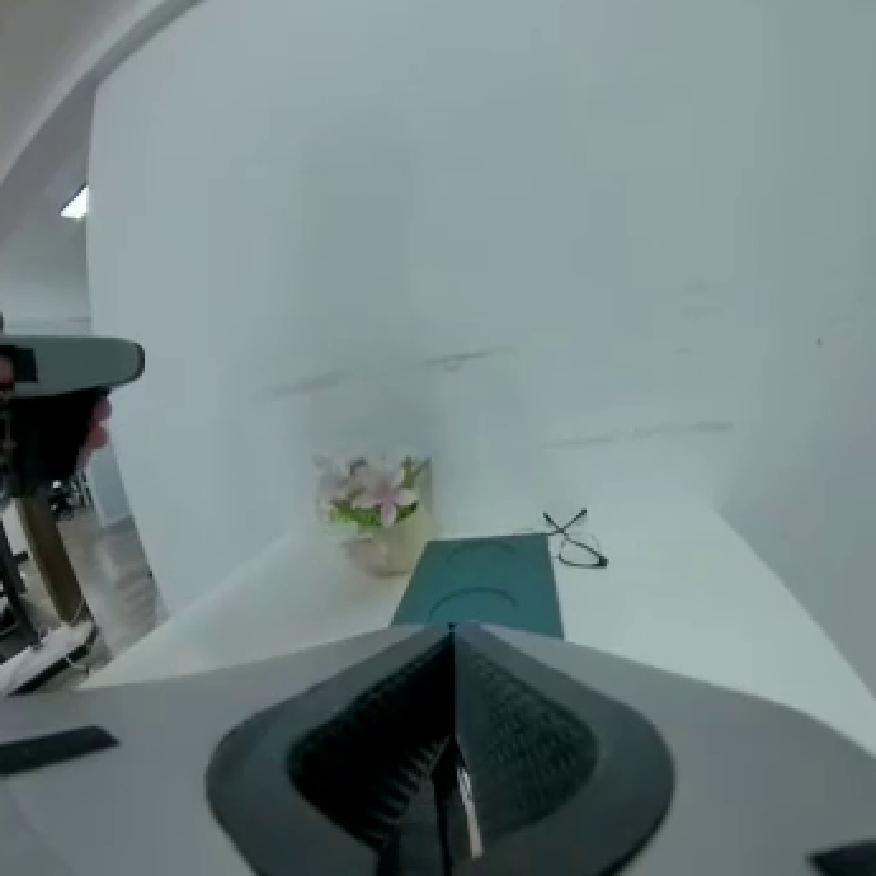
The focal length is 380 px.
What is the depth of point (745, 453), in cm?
52.0
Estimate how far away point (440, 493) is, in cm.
66.3
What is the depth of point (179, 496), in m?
0.832
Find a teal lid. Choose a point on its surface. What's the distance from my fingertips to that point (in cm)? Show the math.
Where the fingertips would meet: pixel (430, 615), depth ≈ 10.7 cm
Teal lid: pixel (481, 585), depth ≈ 38.0 cm
Ahead = object depth - fingertip depth = 38.0 - 10.7 = 27.3 cm
Right of the fingertips ≈ 3.4 cm
Down from the fingertips ≈ 10.2 cm
Total distance = √(ahead² + right² + down²) = √(27.3² + 3.4² + 10.2²) = 29.3 cm
